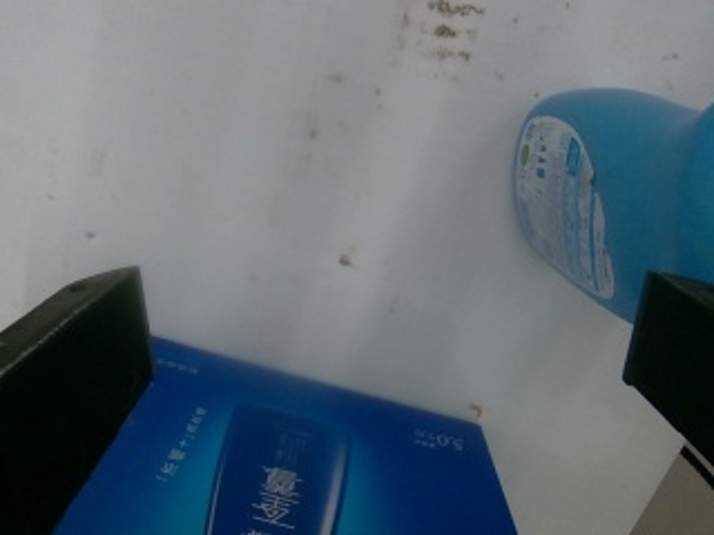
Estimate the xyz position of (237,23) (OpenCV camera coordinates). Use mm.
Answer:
(-63, -128, 251)

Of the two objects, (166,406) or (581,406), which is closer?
(166,406)

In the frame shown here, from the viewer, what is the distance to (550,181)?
213mm

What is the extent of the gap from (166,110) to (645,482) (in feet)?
1.30

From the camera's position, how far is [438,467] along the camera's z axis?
0.28 meters

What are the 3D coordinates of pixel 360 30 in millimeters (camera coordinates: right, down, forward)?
(1, -124, 252)

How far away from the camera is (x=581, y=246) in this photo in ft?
0.62

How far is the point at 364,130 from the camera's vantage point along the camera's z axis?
0.27 metres

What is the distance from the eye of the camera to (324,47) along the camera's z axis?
0.25m

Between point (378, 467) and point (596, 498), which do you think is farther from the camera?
point (596, 498)

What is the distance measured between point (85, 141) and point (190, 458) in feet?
0.61

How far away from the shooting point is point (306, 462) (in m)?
0.25

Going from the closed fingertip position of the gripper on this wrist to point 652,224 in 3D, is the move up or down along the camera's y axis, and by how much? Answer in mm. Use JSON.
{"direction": "up", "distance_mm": 19}

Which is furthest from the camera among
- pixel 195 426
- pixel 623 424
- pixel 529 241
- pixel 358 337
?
pixel 623 424

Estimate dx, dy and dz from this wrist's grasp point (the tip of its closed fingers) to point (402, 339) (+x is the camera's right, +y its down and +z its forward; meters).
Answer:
(0.023, 0.038, 0.195)

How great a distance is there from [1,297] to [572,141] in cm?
33.9

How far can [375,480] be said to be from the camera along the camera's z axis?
0.25 metres

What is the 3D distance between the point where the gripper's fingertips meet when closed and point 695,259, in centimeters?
7.7

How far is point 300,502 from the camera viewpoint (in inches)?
8.69

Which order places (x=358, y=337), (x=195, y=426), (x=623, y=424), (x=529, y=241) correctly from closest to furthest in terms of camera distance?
(x=195, y=426) < (x=529, y=241) < (x=358, y=337) < (x=623, y=424)

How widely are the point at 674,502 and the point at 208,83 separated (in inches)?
17.06

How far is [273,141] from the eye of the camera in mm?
270

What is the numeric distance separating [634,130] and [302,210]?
0.17 metres

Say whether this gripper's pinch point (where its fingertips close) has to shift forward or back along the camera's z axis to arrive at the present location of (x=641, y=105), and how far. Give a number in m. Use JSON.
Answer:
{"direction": "forward", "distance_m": 0.066}

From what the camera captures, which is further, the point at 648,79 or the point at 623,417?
the point at 623,417

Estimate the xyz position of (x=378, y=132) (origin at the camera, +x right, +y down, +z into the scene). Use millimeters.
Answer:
(11, -75, 268)

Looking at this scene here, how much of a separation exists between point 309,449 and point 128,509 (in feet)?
0.30
